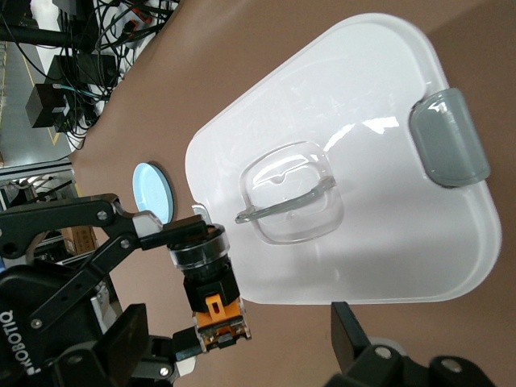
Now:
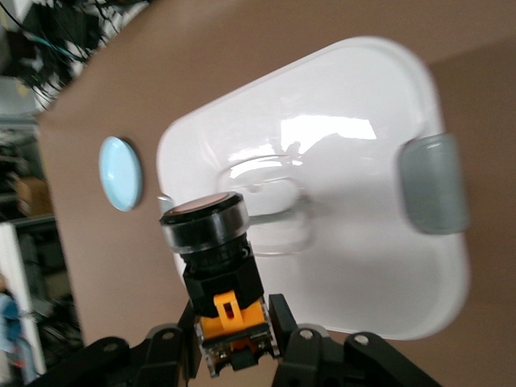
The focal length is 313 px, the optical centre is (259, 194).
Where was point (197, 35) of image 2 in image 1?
[204, 52]
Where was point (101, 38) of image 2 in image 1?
[120, 75]
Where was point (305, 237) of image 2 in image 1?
[335, 215]
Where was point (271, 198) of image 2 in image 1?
[296, 185]
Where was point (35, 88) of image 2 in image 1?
[68, 133]
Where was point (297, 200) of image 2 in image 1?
[321, 181]
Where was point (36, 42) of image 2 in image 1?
[63, 90]
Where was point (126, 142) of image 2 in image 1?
[154, 165]
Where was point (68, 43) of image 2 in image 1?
[90, 85]
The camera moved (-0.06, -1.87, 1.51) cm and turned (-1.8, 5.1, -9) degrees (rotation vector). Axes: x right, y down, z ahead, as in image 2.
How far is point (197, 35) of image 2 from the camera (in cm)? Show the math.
Same point in image 1: (204, 52)
Lens distortion: small
Corrected for the turn = (204, 52) rotated by (1.8, -5.1, 9) degrees = (198, 28)
Parallax in y = 28 - 35 = -7 px, too small to triangulate
Depth by eye ~ 54.2 cm
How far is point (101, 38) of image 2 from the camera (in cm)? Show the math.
Same point in image 1: (120, 75)
Lens distortion: small
Corrected for the turn = (120, 75) rotated by (1.8, -5.1, 9) degrees = (106, 34)
Parallax in x = 106 - 101 = 5 px, too small to triangulate
Depth by eye ~ 77.2 cm
